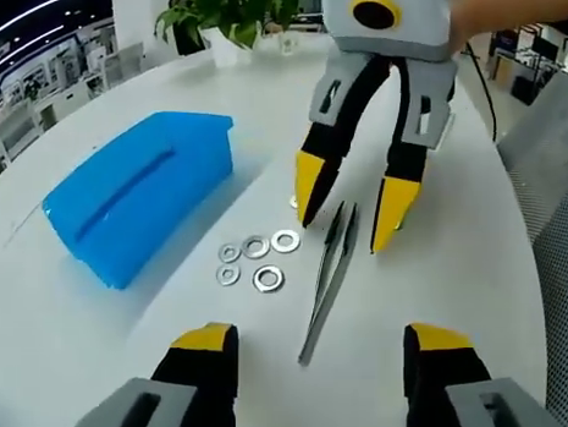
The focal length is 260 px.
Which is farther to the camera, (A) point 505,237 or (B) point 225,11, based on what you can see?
(B) point 225,11

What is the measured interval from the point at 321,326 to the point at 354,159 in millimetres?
170

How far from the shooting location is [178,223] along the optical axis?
0.198m

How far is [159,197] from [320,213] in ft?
0.398

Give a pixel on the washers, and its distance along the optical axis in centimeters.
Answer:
(268, 269), 16.2 centimeters

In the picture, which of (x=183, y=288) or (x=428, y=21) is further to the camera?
(x=183, y=288)

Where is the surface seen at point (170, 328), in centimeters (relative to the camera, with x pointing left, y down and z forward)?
(7.1, 6.9, 13.6)

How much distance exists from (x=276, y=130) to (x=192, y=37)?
0.520 meters

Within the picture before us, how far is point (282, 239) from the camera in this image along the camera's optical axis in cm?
18.1

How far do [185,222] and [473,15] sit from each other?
0.287 metres

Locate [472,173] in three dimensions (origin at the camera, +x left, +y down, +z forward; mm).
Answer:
(-200, -44, 220)

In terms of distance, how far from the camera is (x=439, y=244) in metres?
0.162

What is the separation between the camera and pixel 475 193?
0.197 meters

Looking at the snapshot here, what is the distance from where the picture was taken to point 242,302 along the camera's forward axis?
0.147 metres

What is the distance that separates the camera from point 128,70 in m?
1.946

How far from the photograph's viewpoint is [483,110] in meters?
2.722

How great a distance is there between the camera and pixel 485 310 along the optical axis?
0.119 metres

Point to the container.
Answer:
(144, 192)

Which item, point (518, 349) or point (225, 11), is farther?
point (225, 11)
